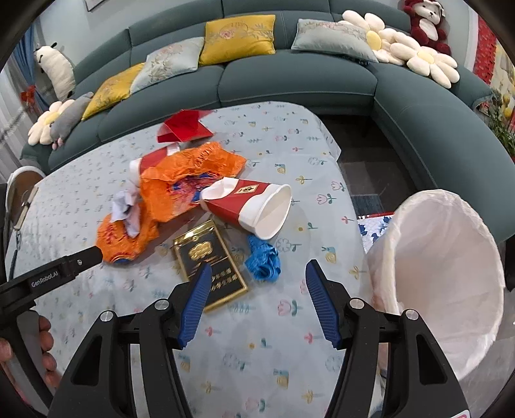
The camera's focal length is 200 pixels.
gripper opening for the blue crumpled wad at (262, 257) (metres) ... 0.032
